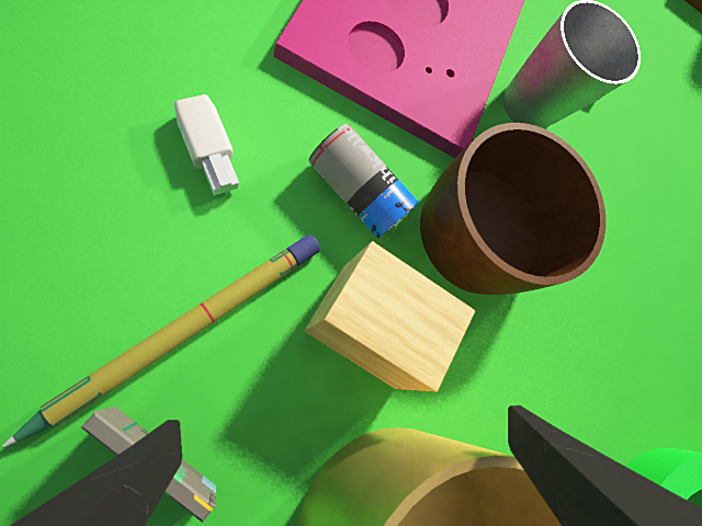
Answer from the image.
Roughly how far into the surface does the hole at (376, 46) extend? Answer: 0.4 cm
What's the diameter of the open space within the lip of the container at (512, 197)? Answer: 6.9 cm
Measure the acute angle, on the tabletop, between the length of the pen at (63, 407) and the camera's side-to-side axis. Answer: 37 deg
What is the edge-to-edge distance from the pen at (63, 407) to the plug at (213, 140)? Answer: 3.6 cm
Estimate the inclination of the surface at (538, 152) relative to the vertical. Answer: 1 deg
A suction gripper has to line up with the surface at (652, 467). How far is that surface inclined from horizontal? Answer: 90 deg
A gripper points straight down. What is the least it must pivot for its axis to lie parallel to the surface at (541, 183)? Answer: 4 deg
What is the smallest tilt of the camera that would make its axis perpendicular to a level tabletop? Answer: 21 deg
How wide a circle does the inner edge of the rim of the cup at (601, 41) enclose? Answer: 4.4 cm
